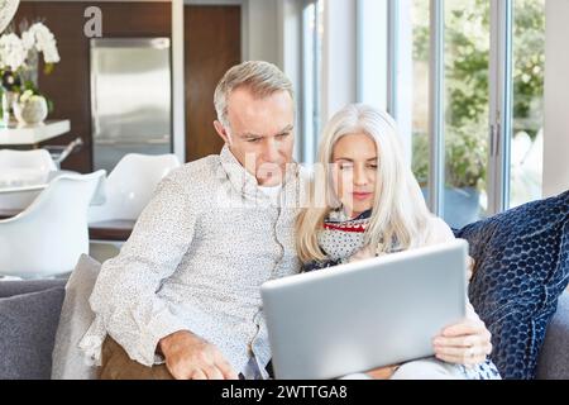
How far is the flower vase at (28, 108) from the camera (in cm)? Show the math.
Endpoints: (13, 110), (48, 110)
Real span: about 23.7 cm
Apparent span = 48 - 13 = 35 px
Focal length: about 1080 px
Distance = focal length * real span / apparent span = 1080 * 23.7 / 35 = 731.3 cm
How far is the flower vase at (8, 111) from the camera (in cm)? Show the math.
Endpoints: (9, 91), (8, 126)
Real span: about 24.4 cm
Apparent span = sqrt((9 - 8)^2 + (126 - 91)^2) = 35 px
Distance = focal length * real span / apparent span = 1080 * 24.4 / 35 = 752.9 cm
